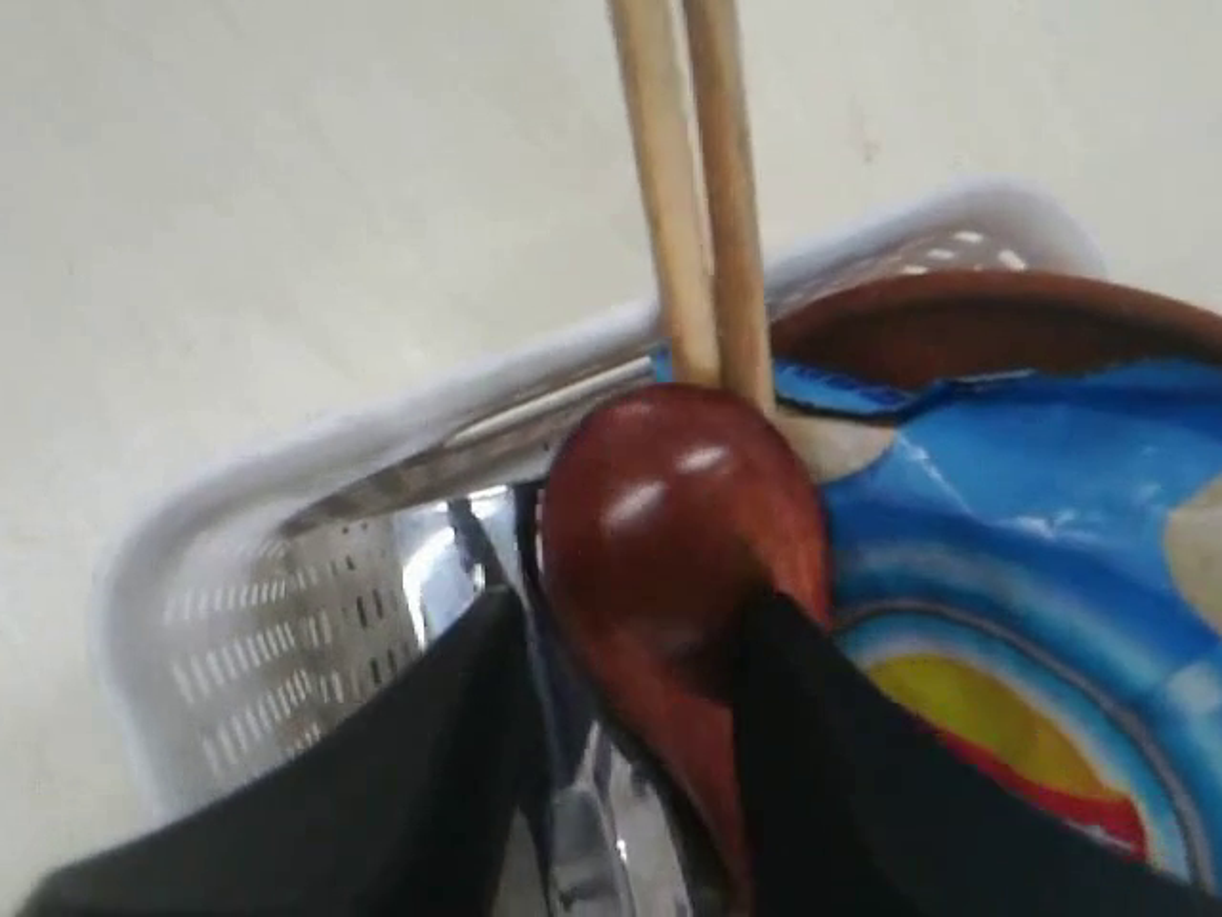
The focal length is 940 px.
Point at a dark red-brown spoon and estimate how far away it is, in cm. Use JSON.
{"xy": [680, 537], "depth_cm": 11.7}
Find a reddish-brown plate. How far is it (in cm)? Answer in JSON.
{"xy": [993, 323], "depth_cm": 13.0}
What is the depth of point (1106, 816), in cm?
11.5
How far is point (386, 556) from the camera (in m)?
0.146
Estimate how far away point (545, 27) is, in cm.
22.4
